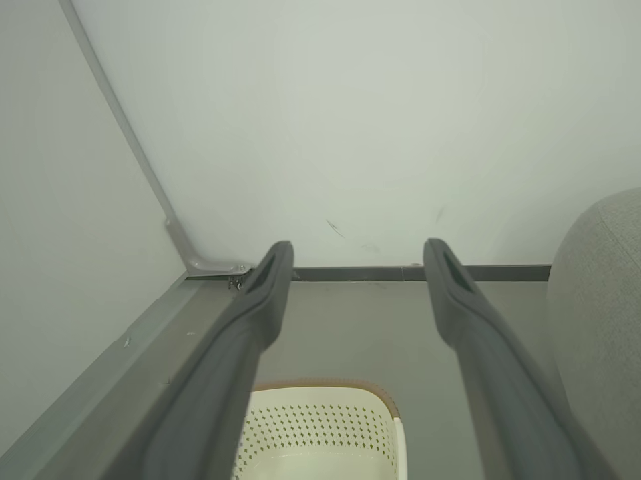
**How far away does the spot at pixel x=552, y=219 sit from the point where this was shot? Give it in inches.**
Looks like 27.9 in.

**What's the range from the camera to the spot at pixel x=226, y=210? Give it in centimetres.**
I'd say 99.4 cm.

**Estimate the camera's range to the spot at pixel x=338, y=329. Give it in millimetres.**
Looks like 836 mm.

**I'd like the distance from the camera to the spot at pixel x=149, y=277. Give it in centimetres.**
Close to 99.9 cm.

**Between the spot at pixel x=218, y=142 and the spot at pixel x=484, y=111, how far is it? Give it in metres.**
That's roughly 0.630 m.

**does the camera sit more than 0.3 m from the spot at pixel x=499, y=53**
yes

